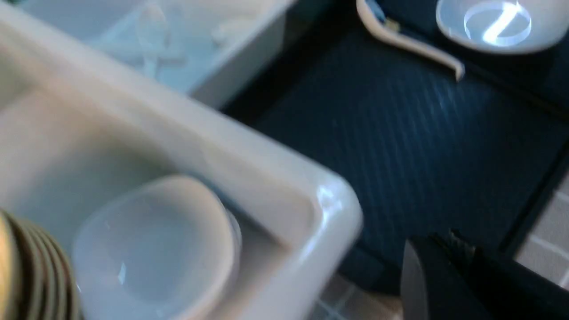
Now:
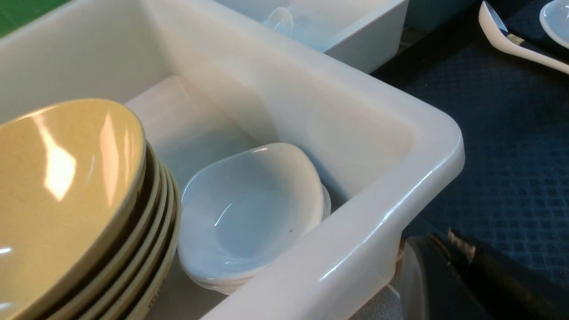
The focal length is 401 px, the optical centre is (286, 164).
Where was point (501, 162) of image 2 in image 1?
[393, 161]
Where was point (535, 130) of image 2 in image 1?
[419, 123]
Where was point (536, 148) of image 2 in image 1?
[422, 143]
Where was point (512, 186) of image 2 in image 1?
[406, 187]
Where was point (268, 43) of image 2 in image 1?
[144, 95]
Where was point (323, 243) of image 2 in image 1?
out of view
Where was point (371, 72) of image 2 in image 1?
[260, 69]
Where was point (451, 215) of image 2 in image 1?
hidden
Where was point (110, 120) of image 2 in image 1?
out of view
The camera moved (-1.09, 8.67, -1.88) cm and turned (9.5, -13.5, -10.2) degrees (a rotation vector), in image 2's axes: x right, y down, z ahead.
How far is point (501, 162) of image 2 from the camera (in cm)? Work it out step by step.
Match in image 1: (393, 161)
Lens distortion: small
Without the rotation = (393, 161) rotated by (-9.5, 13.5, 10.2) degrees = (498, 262)
Parallax in y = 262 − 162 = 100 px
Pixels from centre = 262 − 164 = 98 px
Depth = (focal length × move down − pixels from centre × move ahead) / parallax = (401 × 8.67 − 98 × (-1.88)) / 100 = (3476.67 − (-184.24)) / 100 = 3660.91 / 100 = 36.6 cm
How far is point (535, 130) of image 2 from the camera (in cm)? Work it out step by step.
Match in image 1: (419, 123)
Lens distortion: small
Without the rotation = (419, 123) rotated by (-9.5, 13.5, 10.2) degrees = (535, 225)
Parallax in y = 225 − 130 = 95 px
Pixels from centre = 225 − 164 = 61 px
Depth = (focal length × move down − pixels from centre × move ahead) / parallax = (401 × 8.67 − 61 × (-1.88)) / 95 = (3476.67 − (-114.68)) / 95 = 3591.35 / 95 = 37.8 cm
